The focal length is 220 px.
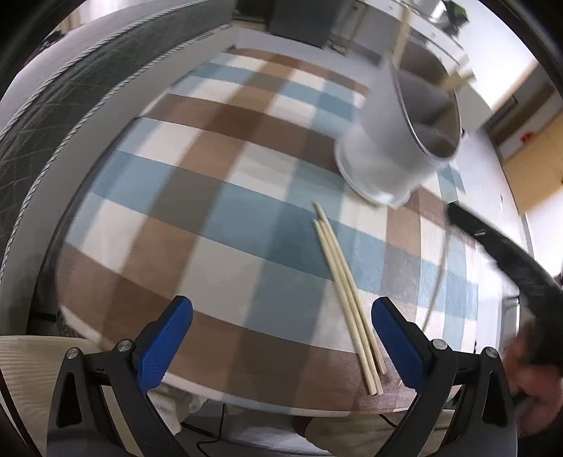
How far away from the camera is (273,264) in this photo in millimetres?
194

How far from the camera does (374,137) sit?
0.173m

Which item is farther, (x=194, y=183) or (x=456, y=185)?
(x=456, y=185)

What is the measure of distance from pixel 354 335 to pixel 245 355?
0.103m

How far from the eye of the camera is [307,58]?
3.459 feet

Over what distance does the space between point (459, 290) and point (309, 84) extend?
0.422 meters

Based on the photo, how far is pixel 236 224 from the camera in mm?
199

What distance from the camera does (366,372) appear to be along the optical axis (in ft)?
0.571

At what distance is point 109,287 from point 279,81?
0.382m

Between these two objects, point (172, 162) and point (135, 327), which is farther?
point (172, 162)

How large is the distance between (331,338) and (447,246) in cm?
23.0

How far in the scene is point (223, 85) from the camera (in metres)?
0.270

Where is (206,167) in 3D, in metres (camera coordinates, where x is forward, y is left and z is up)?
(0.213, 0.079, 0.076)

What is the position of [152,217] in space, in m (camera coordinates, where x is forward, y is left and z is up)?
(0.183, 0.124, 0.021)

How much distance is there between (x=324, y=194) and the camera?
23.2 cm

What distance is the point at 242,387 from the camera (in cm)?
15.1

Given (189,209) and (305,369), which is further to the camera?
(189,209)
